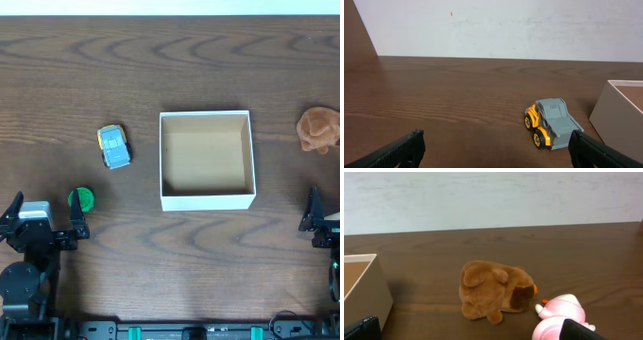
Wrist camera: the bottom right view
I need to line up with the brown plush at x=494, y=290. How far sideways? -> Something like 37 mm right.
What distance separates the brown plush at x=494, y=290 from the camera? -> Looks like 274 mm.
